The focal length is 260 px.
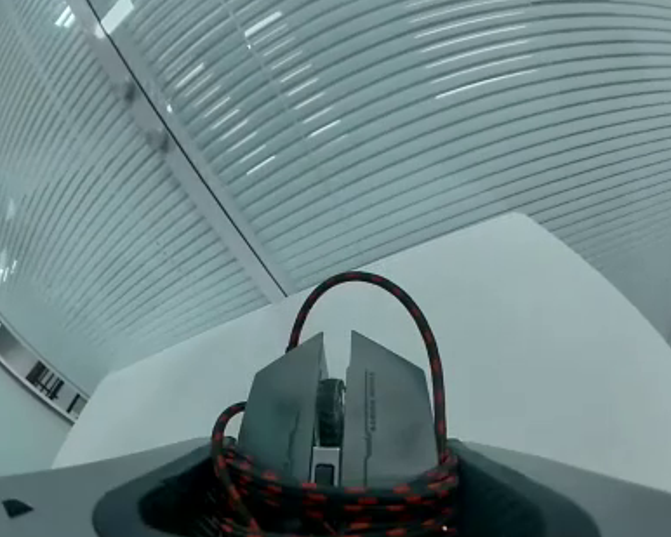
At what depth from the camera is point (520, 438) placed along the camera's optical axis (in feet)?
0.46

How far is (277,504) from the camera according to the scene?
0.06 meters

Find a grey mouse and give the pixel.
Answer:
(338, 404)

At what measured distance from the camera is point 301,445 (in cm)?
7.7

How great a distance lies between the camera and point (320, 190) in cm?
40.5

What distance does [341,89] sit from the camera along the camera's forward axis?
33.6 cm

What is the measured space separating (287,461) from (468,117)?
17.55 inches

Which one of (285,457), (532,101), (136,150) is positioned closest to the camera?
(285,457)

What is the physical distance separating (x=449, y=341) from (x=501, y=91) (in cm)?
36.8

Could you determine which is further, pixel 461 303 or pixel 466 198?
pixel 466 198

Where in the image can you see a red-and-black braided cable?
(331, 517)

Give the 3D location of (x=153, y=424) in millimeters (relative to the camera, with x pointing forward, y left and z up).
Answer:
(340, 311, -256)

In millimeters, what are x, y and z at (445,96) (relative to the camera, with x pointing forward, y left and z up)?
(331, -154, 247)

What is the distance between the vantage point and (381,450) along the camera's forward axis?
0.241ft

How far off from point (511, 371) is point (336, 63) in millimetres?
414

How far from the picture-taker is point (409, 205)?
0.41 metres

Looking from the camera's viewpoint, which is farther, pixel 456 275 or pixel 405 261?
pixel 405 261

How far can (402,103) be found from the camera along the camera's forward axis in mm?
341
